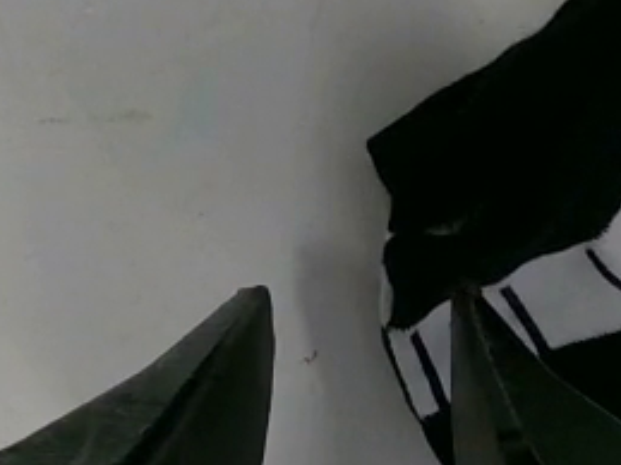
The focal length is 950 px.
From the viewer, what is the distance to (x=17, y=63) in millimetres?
157

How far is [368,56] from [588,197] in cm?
4.3

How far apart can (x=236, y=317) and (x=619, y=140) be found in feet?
0.218

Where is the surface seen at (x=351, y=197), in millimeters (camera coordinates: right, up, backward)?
(7, 6, -164)

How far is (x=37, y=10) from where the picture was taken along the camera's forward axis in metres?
0.154

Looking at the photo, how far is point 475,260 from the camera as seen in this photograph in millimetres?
150

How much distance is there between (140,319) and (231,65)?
51mm

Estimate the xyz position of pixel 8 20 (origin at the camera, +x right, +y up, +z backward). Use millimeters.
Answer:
(-48, 34, -155)

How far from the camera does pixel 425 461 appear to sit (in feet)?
0.606

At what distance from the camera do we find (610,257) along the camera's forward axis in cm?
15.8

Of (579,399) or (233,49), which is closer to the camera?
(579,399)

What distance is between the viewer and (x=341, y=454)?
0.606 ft

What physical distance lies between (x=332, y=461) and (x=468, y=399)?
0.074 m

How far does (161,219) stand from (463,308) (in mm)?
59

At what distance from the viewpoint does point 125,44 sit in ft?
0.509

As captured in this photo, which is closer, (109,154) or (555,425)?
(555,425)

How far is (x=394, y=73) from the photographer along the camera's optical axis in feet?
0.508

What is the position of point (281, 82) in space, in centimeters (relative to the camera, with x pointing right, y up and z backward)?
(-0.5, 2.5, -15.6)

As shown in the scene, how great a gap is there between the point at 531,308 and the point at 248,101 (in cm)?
6.0

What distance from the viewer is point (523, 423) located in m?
0.092
